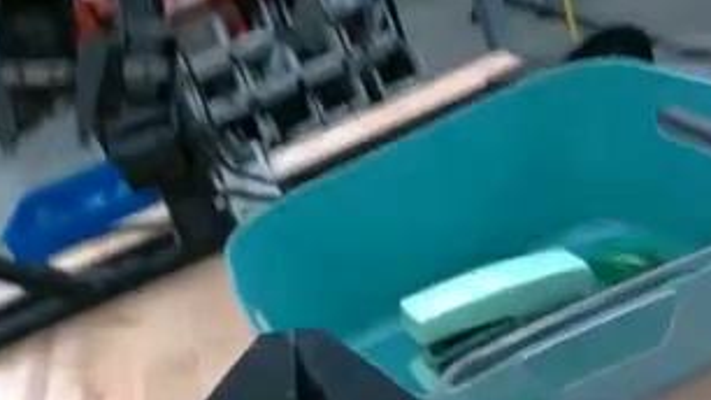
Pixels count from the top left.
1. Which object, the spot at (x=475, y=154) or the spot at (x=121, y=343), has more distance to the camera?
the spot at (x=121, y=343)
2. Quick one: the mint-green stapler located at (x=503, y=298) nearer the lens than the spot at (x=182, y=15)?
Yep
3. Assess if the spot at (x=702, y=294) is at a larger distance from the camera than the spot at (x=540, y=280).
Nope
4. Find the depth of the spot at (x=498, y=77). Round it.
Depth: 83 cm.
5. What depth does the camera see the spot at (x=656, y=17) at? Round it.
Depth: 303 cm.
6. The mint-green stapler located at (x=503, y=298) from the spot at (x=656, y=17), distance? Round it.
Close to 285 cm.
